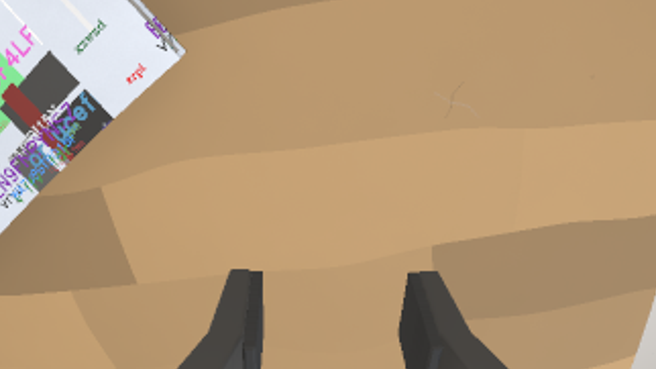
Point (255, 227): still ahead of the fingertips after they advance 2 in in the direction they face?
Yes.
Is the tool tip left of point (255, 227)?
No.
